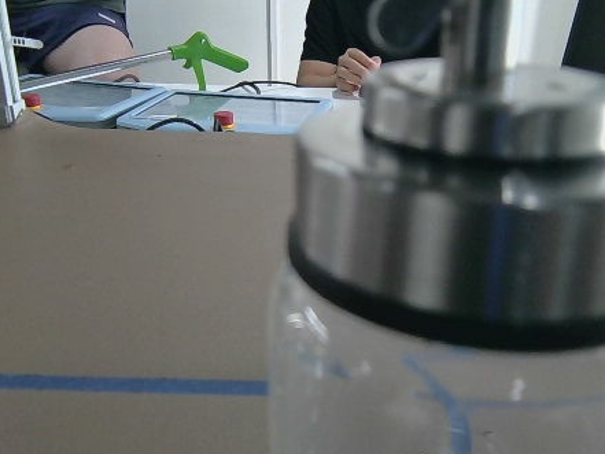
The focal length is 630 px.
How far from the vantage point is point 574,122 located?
4.92 inches

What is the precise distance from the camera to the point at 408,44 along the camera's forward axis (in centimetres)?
7.8

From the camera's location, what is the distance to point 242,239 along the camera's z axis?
43.2 cm

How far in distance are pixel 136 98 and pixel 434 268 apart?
1026mm

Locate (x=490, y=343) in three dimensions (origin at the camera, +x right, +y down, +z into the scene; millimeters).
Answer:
(38, 24, 128)

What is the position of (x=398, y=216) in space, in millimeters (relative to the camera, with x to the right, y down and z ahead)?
(17, -2, 115)

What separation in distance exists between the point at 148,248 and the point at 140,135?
25.8 cm

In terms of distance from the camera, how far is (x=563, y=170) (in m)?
0.125

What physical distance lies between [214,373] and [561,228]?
21.6cm

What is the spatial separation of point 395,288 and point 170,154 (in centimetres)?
49.5

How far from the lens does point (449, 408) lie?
152 millimetres

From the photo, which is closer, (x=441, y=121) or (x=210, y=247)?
(x=441, y=121)

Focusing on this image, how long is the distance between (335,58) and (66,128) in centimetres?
97.3

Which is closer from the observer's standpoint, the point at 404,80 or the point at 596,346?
the point at 404,80

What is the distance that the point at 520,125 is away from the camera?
116mm

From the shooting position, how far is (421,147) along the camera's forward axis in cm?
11.8

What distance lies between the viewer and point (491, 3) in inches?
3.79

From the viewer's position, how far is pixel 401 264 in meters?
0.120

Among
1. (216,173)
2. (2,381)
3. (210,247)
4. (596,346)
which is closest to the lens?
(596,346)

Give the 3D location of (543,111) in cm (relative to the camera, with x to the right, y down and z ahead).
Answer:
(4.6, -2.2, 11.9)

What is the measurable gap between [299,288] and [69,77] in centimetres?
100.6

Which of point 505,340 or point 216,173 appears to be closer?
point 505,340

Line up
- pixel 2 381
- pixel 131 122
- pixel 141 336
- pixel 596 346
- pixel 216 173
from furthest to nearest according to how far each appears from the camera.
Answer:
pixel 131 122, pixel 216 173, pixel 141 336, pixel 2 381, pixel 596 346
